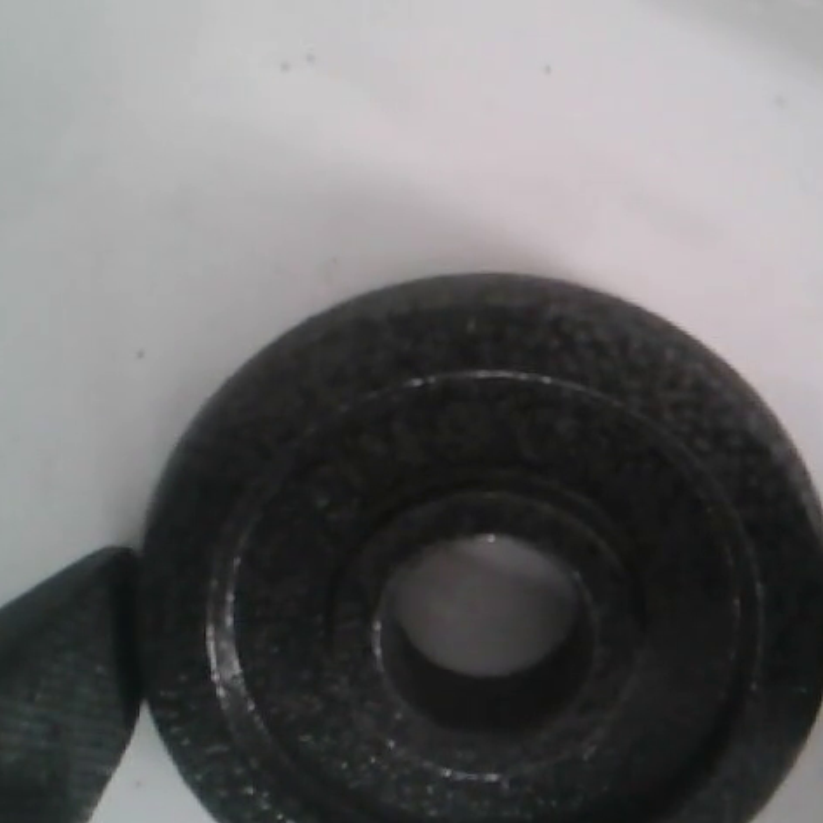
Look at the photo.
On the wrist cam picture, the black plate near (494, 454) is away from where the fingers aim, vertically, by 1.1 inches up.
